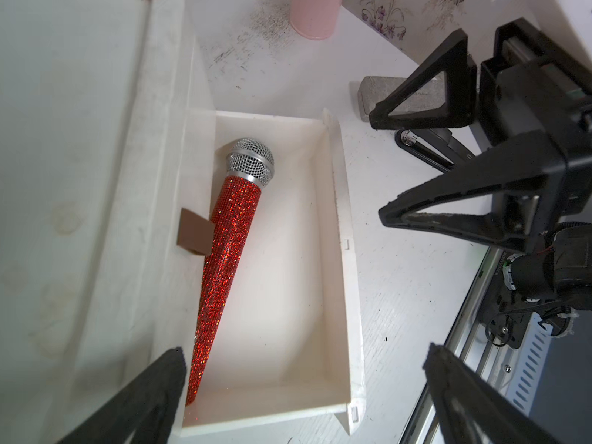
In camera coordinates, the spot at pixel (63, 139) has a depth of 5in.
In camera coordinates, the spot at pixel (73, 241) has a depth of 4in.
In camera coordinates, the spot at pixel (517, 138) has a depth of 4in.
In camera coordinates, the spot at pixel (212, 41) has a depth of 18in.
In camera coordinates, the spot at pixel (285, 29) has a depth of 19in.
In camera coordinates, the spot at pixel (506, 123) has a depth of 5in.
